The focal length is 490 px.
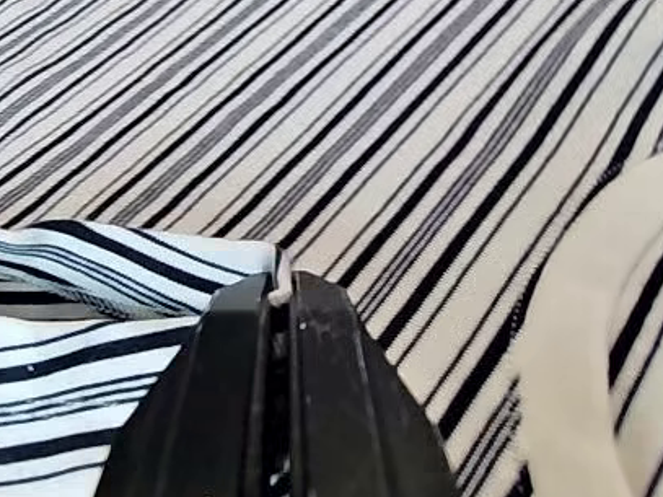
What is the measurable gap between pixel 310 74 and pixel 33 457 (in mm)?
145

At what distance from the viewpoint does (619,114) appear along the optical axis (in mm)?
157

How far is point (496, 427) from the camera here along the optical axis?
101 millimetres

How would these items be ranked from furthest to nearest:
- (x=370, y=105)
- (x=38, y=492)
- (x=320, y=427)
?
(x=370, y=105), (x=38, y=492), (x=320, y=427)

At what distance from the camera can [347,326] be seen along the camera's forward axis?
0.254 feet

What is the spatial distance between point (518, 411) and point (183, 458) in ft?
0.24

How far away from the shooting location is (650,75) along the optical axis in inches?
6.50

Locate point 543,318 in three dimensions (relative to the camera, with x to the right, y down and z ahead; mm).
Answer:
(50, 17, 120)

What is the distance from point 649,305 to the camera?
0.396ft

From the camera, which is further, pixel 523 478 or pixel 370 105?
pixel 370 105

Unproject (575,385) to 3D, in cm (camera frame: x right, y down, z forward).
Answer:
(5.0, 2.9, 10.5)

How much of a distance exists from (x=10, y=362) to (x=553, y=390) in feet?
0.36

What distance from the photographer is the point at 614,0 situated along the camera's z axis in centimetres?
18.8

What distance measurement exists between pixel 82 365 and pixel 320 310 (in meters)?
0.05

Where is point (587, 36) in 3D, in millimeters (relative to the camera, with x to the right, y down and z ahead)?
(87, -72, 179)

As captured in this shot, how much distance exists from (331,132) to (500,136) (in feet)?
0.17

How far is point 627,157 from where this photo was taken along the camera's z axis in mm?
147

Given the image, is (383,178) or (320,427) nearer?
(320,427)

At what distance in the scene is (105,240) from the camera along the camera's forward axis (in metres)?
0.10

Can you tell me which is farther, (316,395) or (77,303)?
(77,303)

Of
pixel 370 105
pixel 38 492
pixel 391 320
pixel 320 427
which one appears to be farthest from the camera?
pixel 370 105

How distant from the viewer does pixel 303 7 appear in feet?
0.67

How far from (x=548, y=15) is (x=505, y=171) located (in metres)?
0.08
